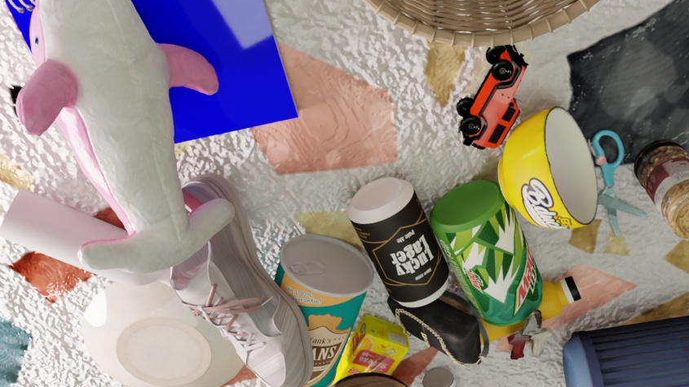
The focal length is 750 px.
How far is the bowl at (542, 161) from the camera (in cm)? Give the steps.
Endpoints: (554, 107), (554, 229)
True size ≈ 11.8 cm
Size in the image = 229 − 107 = 122 px
Distance = focal length × true size ÷ size in the image = 750 × 11.8 ÷ 122 = 72.5 cm
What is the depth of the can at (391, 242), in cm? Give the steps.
Endpoints: (371, 181), (432, 302)
True size ≈ 14.0 cm
Size in the image = √((432 − 371)² + (302 − 181)²) = 136 px
Distance = focal length × true size ÷ size in the image = 750 × 14.0 ÷ 136 = 77.2 cm
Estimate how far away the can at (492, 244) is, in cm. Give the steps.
Endpoints: (459, 185), (520, 323)
True size ≈ 15.9 cm
Size in the image = √((520 − 459)² + (323 − 185)²) = 151 px
Distance = focal length × true size ÷ size in the image = 750 × 15.9 ÷ 151 = 79.0 cm
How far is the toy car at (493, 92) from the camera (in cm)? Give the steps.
Endpoints: (519, 52), (466, 145)
True size ≈ 10.1 cm
Size in the image = √((519 − 466)² + (145 − 52)²) = 107 px
Distance = focal length × true size ÷ size in the image = 750 × 10.1 ÷ 107 = 70.8 cm
